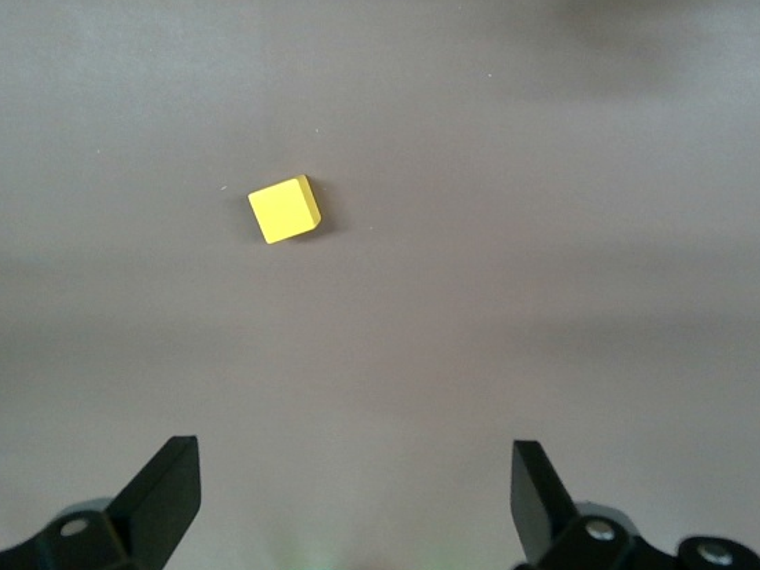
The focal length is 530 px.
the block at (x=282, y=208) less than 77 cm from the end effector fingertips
yes
